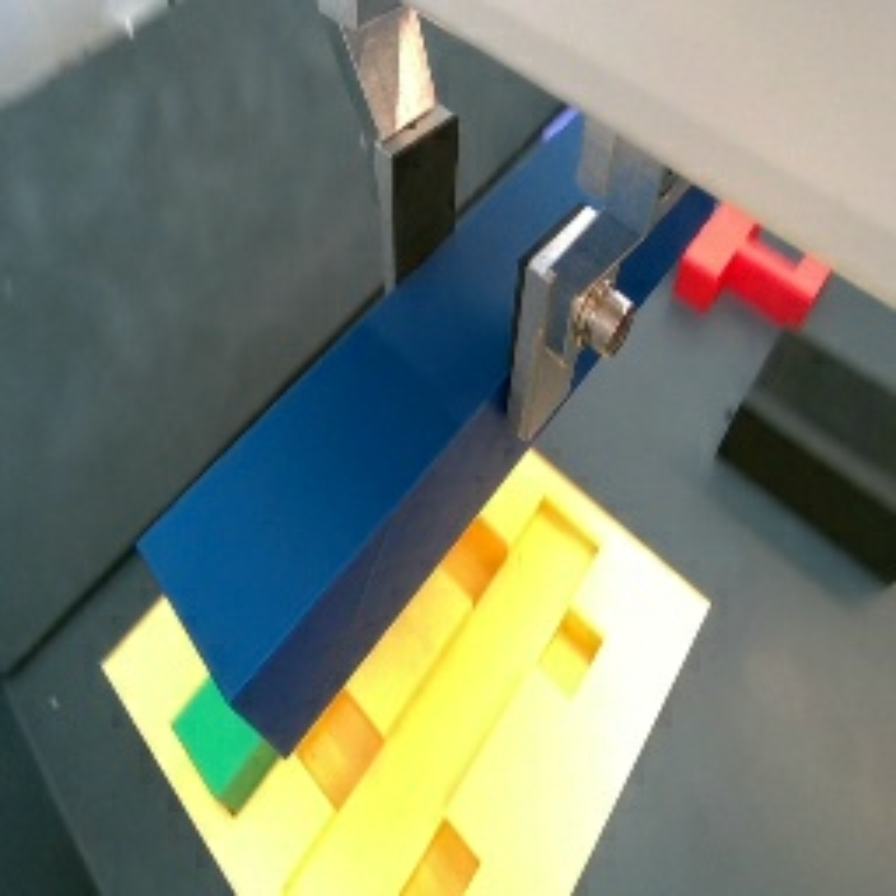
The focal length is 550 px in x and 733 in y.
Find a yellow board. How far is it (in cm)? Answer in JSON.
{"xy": [491, 740], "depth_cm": 26.7}
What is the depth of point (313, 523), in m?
0.130
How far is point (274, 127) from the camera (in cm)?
41.2
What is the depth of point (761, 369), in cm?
40.9
